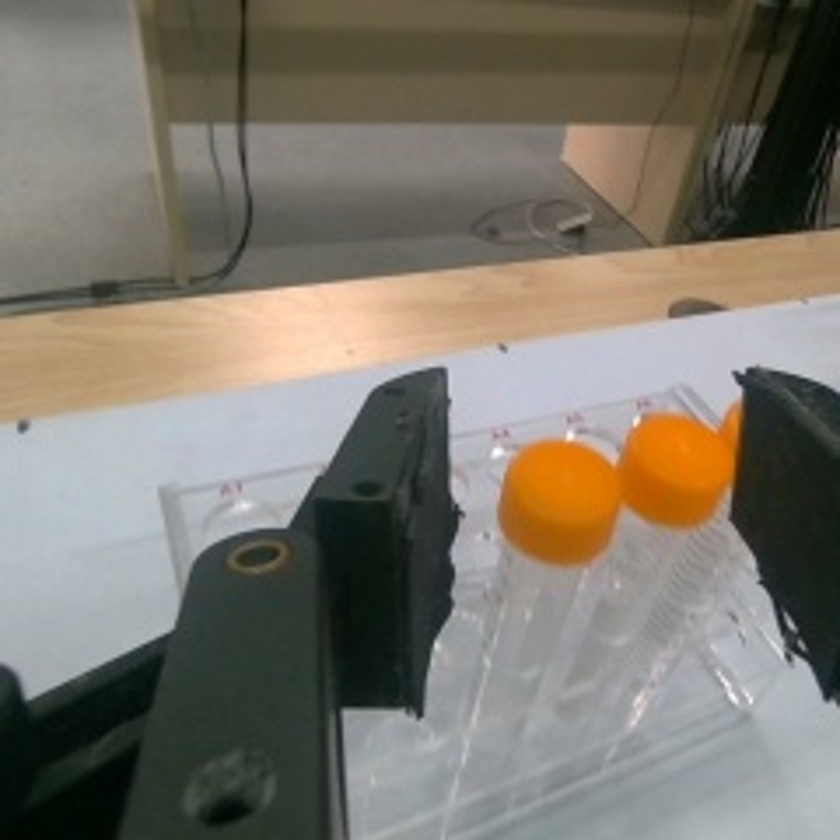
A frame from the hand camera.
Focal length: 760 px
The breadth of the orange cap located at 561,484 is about 1.9 centimetres.
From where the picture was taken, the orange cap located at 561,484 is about 13.0 centimetres away.
